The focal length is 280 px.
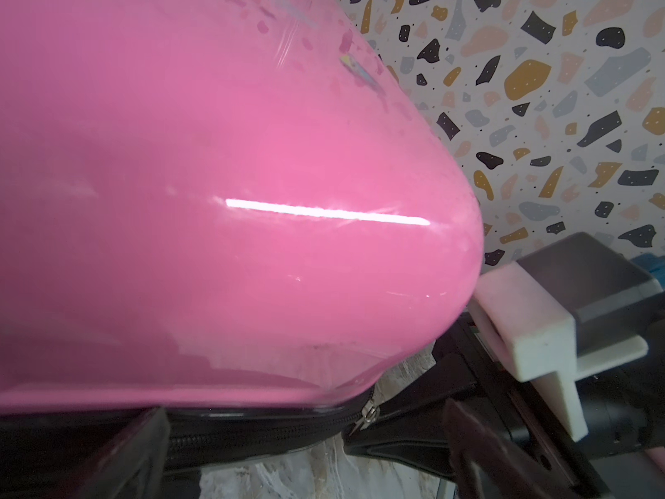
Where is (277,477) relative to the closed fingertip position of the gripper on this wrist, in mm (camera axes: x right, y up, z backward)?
(-35, -117, -122)

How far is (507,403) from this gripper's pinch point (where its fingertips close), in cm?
11.9

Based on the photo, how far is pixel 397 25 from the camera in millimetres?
606

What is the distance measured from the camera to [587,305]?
10.1 centimetres

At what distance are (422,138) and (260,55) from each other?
0.191 feet

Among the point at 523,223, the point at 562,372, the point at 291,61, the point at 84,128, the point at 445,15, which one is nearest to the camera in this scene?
the point at 84,128

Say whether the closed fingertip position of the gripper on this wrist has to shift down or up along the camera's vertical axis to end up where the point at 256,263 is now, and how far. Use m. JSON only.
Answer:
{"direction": "up", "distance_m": 0.051}

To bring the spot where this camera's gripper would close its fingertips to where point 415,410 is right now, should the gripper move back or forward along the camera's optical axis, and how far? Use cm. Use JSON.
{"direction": "forward", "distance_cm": 6.9}

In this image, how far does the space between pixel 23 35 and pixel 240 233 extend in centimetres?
5.4

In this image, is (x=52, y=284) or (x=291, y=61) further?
(x=291, y=61)

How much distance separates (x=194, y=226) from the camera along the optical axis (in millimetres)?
61

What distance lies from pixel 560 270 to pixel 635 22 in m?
0.616

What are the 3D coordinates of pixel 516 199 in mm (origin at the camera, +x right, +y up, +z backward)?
(373, 95, -617)

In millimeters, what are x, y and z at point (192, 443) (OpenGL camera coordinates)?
(-50, -64, -92)

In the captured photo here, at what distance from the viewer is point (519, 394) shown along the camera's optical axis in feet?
0.521

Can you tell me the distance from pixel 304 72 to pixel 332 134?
0.078 feet

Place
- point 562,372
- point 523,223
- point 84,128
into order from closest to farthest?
point 84,128 → point 562,372 → point 523,223

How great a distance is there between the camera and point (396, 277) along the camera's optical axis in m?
0.086

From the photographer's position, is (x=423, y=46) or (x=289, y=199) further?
(x=423, y=46)

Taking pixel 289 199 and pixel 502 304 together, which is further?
pixel 502 304

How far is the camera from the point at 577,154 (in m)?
0.560

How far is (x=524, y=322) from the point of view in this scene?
0.106 metres

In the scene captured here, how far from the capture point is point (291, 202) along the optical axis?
0.069 m

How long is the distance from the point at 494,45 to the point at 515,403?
0.617 metres

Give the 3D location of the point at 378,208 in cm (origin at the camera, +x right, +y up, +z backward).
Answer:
(1.2, 1.0, -7.9)

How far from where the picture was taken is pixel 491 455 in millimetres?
73

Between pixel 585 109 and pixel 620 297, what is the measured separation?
603 millimetres
